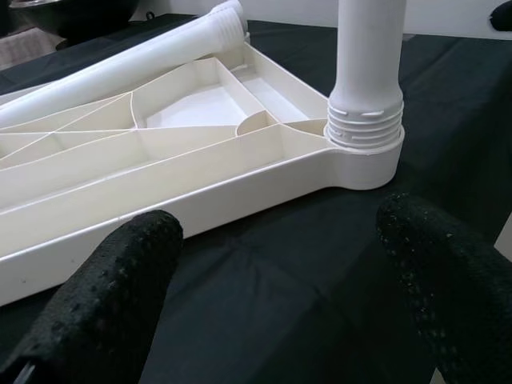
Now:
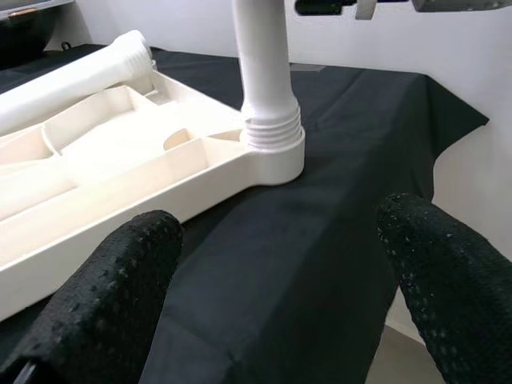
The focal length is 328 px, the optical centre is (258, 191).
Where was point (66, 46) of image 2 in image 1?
[150, 16]
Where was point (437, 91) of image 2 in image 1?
out of view
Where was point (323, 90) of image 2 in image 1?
[411, 59]
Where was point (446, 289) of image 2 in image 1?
on the gripper
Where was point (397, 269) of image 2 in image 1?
on the gripper
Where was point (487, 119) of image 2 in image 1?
out of view
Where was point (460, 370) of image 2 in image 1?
on the gripper
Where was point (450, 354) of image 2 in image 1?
on the gripper
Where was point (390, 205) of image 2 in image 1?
on the gripper
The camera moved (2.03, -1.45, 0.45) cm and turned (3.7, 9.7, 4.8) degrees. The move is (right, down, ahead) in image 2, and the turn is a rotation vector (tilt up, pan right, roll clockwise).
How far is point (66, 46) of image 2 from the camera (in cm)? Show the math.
Match in image 1: (150, 16)
Lens distortion: small
Without the rotation = (150, 16) rotated by (-3.7, -9.7, -4.8) degrees = (74, 42)
Parallax in x = 74 - 66 = 8 px, too small to triangulate
Depth ≈ 94.2 cm
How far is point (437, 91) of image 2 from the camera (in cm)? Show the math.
Match in image 1: out of view, so can't triangulate
Depth ≈ 46.5 cm
